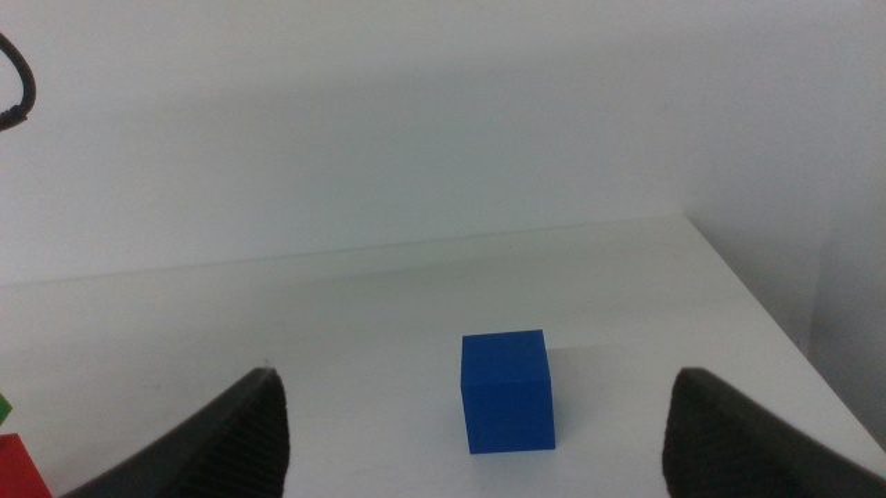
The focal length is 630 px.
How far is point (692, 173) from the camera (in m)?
0.638
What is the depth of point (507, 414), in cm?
35.0
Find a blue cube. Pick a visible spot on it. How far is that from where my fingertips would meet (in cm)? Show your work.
Where the fingertips would meet: at (478, 414), depth ≈ 11.9 cm
Blue cube: at (505, 392), depth ≈ 34.1 cm
Ahead = object depth − fingertip depth = 34.1 − 11.9 = 22.2 cm
Right of the fingertips ≈ 2.7 cm
Down from the fingertips ≈ 4.7 cm
Distance = √(ahead² + right² + down²) = √(22.2² + 2.7² + 4.7²) = 22.9 cm
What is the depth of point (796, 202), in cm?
64.7
